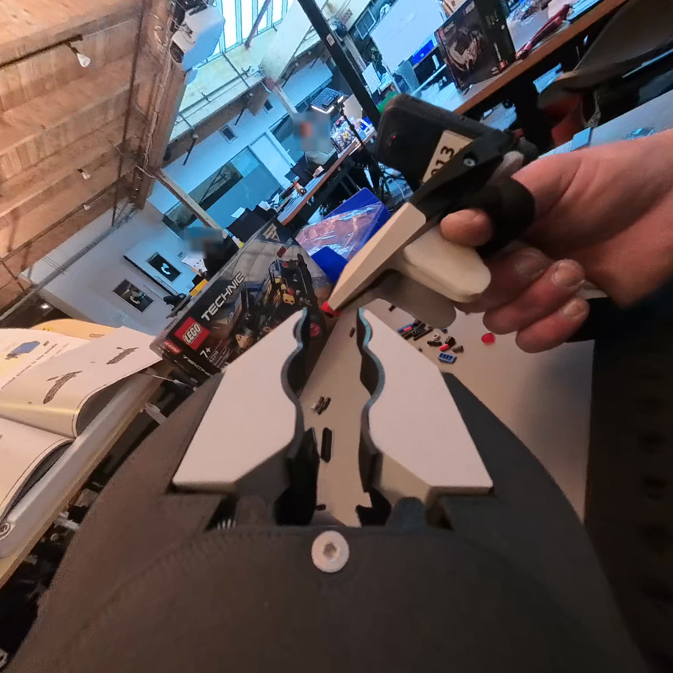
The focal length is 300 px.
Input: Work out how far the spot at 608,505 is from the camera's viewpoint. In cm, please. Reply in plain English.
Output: In camera coordinates, the spot at 608,505 has a depth of 14.4 cm.
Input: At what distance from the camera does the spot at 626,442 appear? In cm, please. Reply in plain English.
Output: Relative to the camera, the spot at 626,442 sits at a depth of 15.3 cm.
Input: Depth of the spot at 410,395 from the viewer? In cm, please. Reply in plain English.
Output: Measured from the camera, the spot at 410,395 is 8.5 cm away.
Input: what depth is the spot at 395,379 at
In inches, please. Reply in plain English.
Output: The spot at 395,379 has a depth from the camera of 3.6 in.
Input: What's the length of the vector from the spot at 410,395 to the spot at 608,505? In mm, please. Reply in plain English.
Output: As the crow flies, the spot at 410,395 to the spot at 608,505 is 140 mm.
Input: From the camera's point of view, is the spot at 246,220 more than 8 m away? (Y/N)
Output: N
